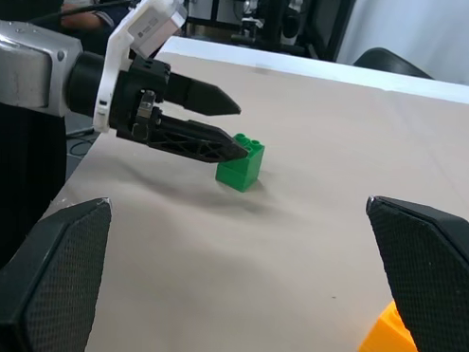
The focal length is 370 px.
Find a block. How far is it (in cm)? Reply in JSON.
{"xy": [238, 175], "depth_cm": 33.7}
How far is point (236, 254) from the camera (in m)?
0.276
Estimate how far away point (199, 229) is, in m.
0.294
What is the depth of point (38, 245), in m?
0.069
